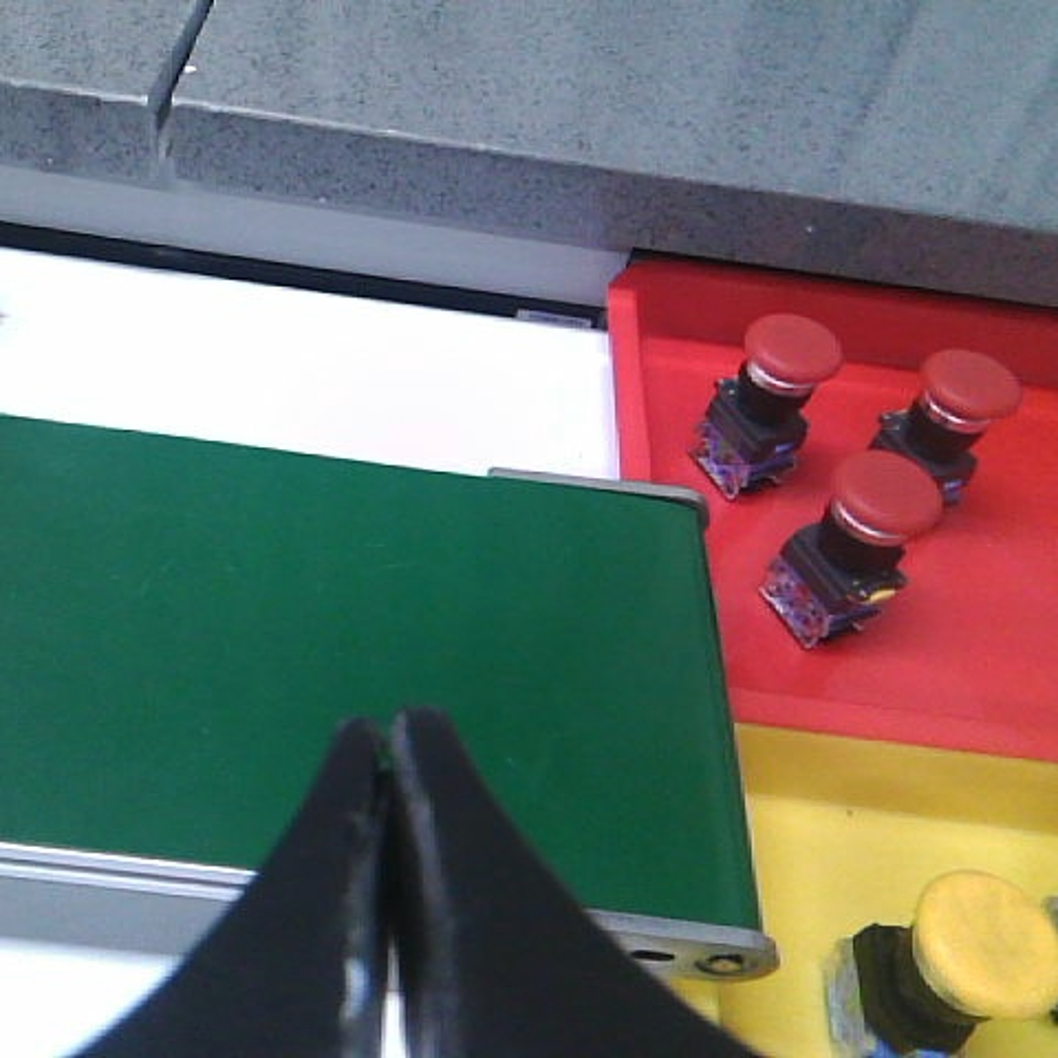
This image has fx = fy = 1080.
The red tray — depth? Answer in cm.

42.9 centimeters

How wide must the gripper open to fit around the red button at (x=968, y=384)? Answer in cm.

3.6 centimeters

